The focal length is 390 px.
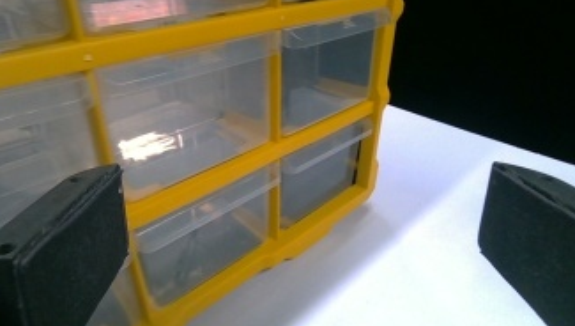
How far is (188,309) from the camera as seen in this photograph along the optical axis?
276 mm

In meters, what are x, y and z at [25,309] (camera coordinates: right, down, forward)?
(-0.041, 0.023, 0.058)

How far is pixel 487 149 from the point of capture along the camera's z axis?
1.757ft

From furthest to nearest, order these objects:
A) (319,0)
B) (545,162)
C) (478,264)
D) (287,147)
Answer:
1. (545,162)
2. (478,264)
3. (287,147)
4. (319,0)

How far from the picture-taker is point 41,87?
154mm

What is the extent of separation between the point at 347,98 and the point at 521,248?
262 mm

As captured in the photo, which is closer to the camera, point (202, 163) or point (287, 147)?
point (202, 163)

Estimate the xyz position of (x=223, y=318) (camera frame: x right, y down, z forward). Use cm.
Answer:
(-5.0, 12.0, 29.6)

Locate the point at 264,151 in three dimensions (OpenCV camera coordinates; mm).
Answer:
(-17, -8, 281)

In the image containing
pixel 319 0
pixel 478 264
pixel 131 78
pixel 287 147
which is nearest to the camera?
pixel 131 78

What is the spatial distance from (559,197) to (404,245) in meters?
0.308

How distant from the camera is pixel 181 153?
9.18 inches

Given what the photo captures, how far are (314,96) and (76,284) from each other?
9.90 inches

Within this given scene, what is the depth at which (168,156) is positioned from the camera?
22.7cm

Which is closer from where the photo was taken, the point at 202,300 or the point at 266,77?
the point at 266,77

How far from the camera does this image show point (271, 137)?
28.7cm

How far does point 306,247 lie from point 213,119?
0.171m

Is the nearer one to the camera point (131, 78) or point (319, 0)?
point (131, 78)

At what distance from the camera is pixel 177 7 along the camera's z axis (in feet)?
0.646

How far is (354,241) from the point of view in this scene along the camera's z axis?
1.231ft

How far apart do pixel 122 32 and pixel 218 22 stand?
0.177 feet

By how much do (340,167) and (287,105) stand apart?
0.117 meters

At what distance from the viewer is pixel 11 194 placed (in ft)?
0.553
